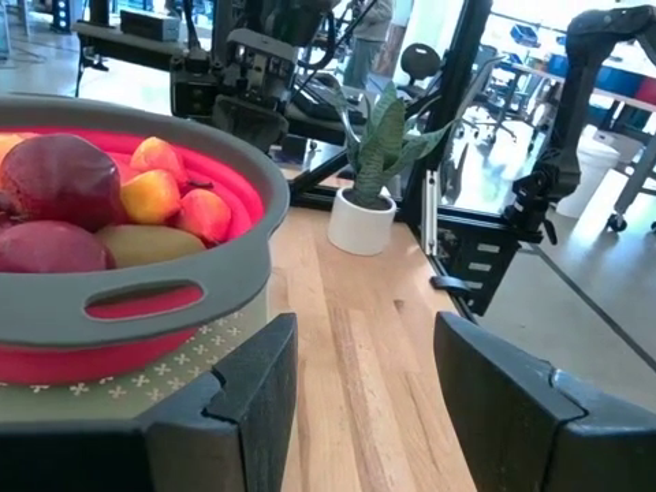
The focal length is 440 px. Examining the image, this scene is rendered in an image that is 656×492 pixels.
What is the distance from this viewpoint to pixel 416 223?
31.68 inches

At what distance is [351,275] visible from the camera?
0.618 meters

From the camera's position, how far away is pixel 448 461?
38.4cm

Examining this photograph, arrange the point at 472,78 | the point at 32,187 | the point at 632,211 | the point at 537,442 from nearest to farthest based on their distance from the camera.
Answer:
1. the point at 537,442
2. the point at 32,187
3. the point at 472,78
4. the point at 632,211

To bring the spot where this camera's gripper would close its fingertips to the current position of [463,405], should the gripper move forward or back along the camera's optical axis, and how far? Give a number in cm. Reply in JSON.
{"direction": "back", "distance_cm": 2.2}

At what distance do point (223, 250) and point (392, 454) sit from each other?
0.296m

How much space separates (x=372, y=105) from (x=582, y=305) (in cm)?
246.3

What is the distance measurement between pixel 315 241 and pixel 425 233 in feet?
0.666

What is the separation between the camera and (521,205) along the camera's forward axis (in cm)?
85.7

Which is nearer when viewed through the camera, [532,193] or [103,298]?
[103,298]

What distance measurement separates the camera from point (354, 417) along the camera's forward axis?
402 mm

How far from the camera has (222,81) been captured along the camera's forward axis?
0.392 meters

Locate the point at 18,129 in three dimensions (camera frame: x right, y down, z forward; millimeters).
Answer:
(-179, -68, 252)

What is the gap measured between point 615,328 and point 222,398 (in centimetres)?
288.3

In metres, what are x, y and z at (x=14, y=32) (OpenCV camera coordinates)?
(-3.646, -2.486, 5.066)

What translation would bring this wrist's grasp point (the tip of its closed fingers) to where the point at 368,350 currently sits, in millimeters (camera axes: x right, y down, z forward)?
(35, 95, 379)

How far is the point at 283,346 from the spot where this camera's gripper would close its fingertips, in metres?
0.030

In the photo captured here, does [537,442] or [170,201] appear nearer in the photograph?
[537,442]

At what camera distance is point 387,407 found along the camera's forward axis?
42.1cm

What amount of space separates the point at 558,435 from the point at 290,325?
0.055 m

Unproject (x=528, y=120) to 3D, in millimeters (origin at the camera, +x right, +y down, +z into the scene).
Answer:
(2072, -1295, 4594)

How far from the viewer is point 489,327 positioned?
2185 mm

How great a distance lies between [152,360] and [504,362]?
17.6cm

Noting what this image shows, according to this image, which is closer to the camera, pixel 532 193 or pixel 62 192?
pixel 62 192

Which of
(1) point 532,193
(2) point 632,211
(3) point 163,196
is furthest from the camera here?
(2) point 632,211

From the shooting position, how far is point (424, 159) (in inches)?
29.95

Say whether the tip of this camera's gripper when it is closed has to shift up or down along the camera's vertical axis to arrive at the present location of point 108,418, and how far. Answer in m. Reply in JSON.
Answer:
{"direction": "down", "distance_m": 0.053}
